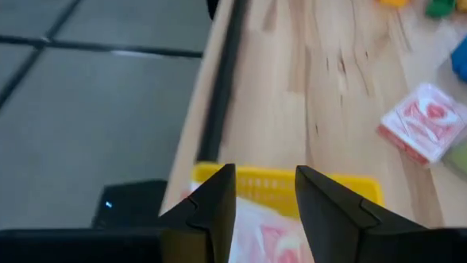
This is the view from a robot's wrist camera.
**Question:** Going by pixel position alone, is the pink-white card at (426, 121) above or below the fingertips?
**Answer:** above

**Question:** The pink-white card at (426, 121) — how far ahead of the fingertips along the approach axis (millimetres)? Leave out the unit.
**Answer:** 172

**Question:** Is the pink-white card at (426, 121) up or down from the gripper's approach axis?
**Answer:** down

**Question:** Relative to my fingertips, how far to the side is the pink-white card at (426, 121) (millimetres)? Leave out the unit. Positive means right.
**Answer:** 189

